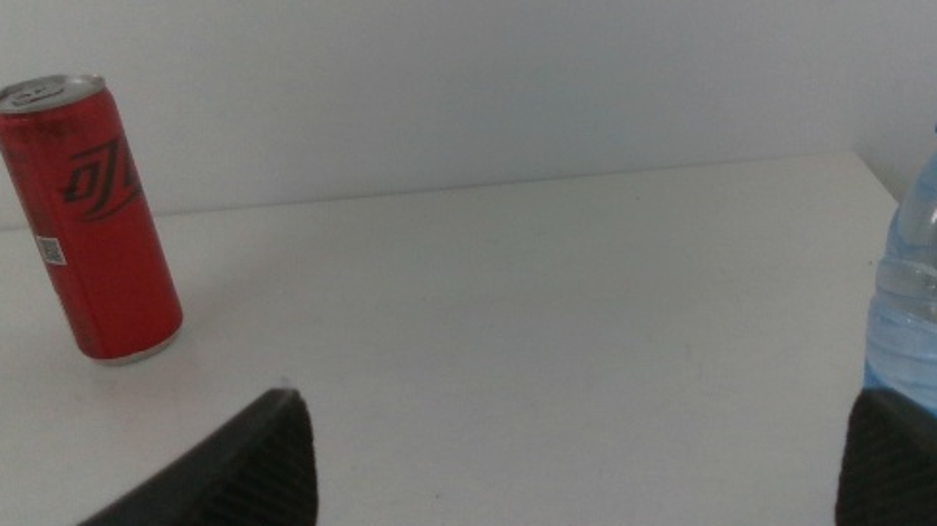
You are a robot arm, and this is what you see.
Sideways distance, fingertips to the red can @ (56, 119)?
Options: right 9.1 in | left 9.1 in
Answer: left 9.1 in
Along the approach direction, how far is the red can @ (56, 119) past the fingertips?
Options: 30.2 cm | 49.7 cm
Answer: 30.2 cm
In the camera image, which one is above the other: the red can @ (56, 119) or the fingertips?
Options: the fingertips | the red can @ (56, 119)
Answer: the red can @ (56, 119)
